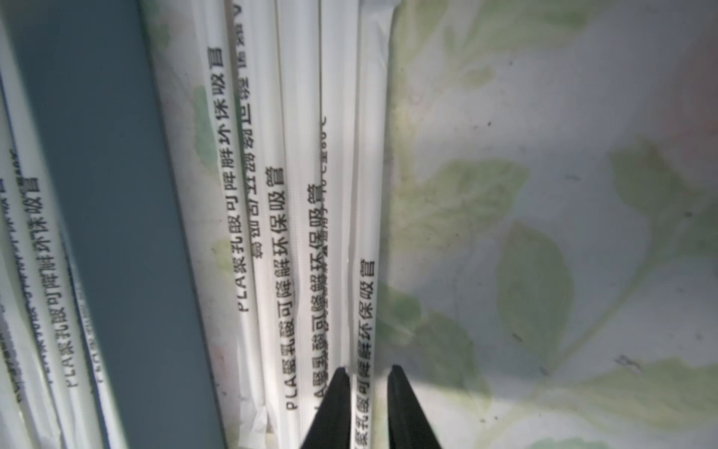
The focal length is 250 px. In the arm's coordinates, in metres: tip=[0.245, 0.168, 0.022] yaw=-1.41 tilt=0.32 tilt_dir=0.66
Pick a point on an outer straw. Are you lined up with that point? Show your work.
Outer straw: at (73, 398)
Where the gripper would land: (364, 357)
Error right in the picture: about -0.134 m
Error up in the picture: about -0.025 m
Picture right, in the arm's axes = (cos(yaw), sin(yaw)) = (cos(-1.41), sin(-1.41)) = (0.160, -0.987)
Picture up, in the arm's axes = (-sin(yaw), cos(yaw)) = (0.987, 0.160)
Move = error right * picture right + error up * picture up = -0.134 * (0.160, -0.987) + (-0.025) * (0.987, 0.160) = (-0.046, 0.128) m
Target = tip + move = (0.245, 0.168) + (-0.046, 0.128) = (0.199, 0.296) m
Distance to move = sqrt((-0.046)^2 + 0.128^2) = 0.136 m
Lined up (within 0.02 m)? 0.136 >= 0.02, so no
